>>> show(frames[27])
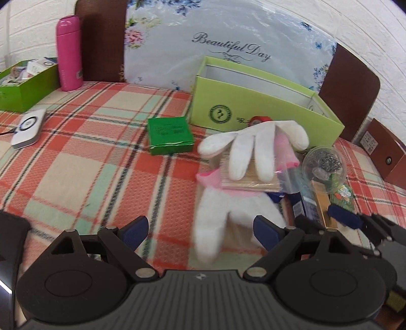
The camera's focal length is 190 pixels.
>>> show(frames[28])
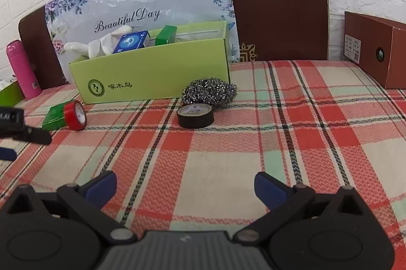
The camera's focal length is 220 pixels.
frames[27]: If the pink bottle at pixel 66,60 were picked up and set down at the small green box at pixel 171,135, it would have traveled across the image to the right.
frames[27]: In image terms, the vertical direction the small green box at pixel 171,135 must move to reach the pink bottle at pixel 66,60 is up.
